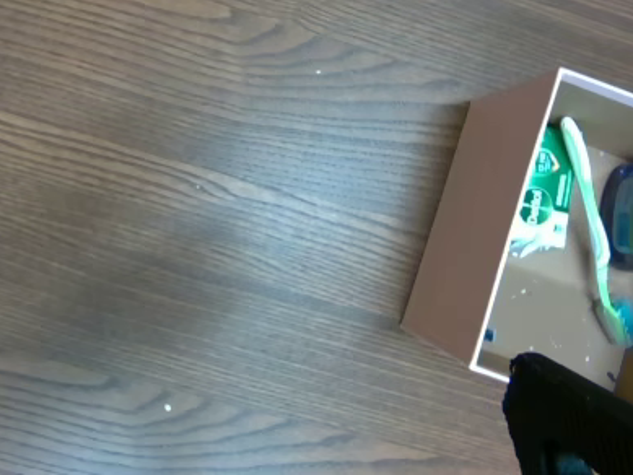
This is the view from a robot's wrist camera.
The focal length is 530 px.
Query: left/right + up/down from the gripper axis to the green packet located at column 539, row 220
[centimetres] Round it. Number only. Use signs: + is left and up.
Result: (-21, -12)
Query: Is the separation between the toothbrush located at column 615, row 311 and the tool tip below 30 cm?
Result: No
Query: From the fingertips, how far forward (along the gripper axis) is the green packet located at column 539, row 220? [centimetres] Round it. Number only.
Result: 26
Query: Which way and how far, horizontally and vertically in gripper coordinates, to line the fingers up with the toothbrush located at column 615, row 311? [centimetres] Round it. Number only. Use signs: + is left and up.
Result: (-28, -19)
